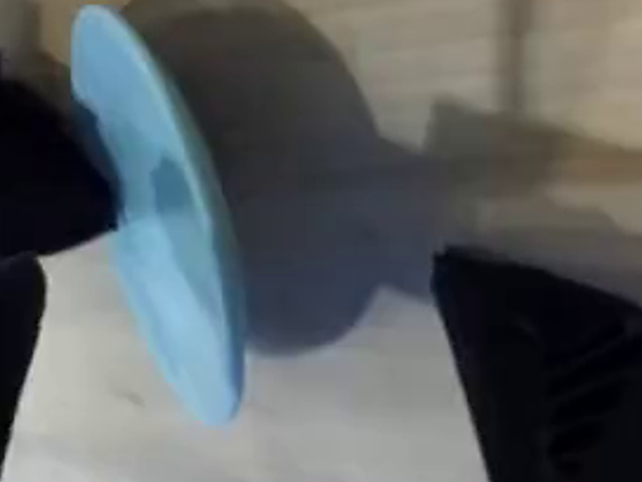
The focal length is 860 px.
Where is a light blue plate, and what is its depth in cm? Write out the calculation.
Location: (171, 242)
Edge pixels: (118, 15), (215, 424)
Apparent size = √((215 - 118)² + (424 - 15)²) = 420 px
True size ≈ 10.4 cm
Depth = focal length · true size / apparent size = 860 · 10.4 / 420 = 21.3 cm
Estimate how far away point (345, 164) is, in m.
0.222
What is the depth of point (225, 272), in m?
0.179
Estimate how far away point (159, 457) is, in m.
0.320
